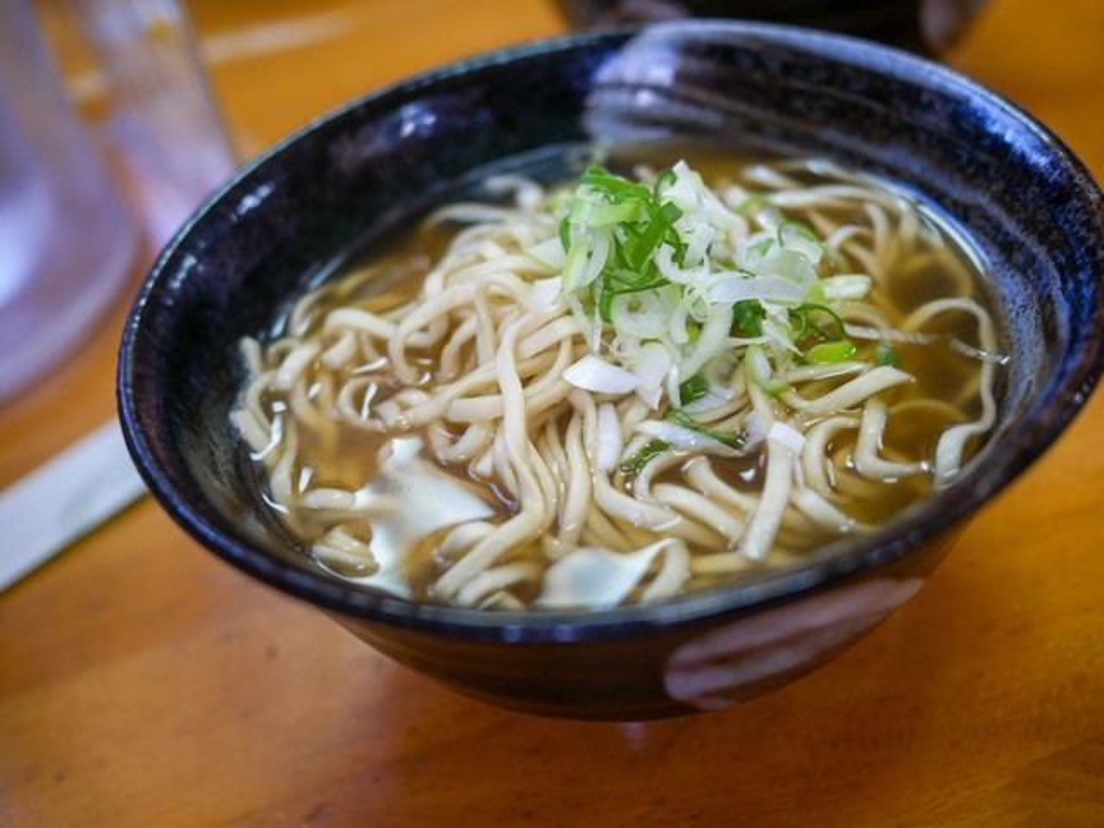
Longest visible extent of the sliced white onion at (x=601, y=376)?
1.4cm
Estimate depth: the sliced white onion at (x=601, y=376).
(a) 31.1cm (b) 311.9cm (c) 144.6cm (d) 67.0cm
a
What's the spatial distance between the chopped green onion at (x=704, y=430) and the sliced white onion at (x=601, y=376)?
2.1cm
